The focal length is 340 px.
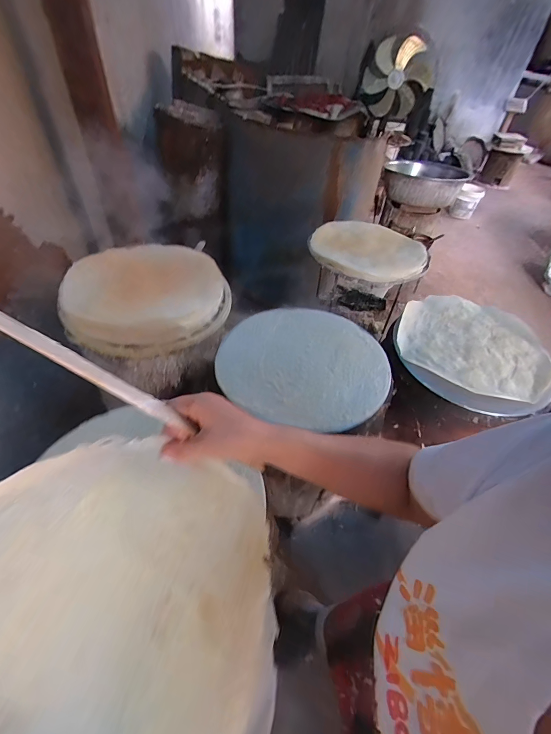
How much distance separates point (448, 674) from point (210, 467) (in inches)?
10.24

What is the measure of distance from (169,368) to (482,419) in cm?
70.3

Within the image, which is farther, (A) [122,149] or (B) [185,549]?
(A) [122,149]

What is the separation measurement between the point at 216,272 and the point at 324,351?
394 millimetres

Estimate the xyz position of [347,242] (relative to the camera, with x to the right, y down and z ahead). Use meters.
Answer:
(0.248, -0.431, 1.155)

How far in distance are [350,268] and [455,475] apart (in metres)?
0.83

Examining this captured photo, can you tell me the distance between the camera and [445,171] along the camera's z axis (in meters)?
2.27

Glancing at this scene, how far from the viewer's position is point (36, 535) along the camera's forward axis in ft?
0.94

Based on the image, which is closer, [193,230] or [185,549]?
[185,549]

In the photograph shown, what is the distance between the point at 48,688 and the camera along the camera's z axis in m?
0.27

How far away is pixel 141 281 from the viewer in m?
0.86

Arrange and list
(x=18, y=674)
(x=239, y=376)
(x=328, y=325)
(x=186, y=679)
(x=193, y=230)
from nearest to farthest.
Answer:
(x=18, y=674), (x=186, y=679), (x=239, y=376), (x=328, y=325), (x=193, y=230)

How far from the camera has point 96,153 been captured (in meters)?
1.15

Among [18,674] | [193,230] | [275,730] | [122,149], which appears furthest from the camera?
[193,230]

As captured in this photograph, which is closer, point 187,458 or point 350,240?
point 187,458

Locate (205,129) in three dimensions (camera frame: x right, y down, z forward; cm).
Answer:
(-37.1, -125.9, 177.6)

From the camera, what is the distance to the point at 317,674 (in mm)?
1066

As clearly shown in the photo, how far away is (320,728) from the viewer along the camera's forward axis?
3.291 feet

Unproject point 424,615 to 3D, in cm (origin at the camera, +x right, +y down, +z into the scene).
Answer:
(11.9, 19.8, 26.6)

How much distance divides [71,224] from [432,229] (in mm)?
2132

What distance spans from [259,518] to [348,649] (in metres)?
0.39

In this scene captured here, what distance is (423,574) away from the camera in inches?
11.15

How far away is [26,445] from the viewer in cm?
85.7
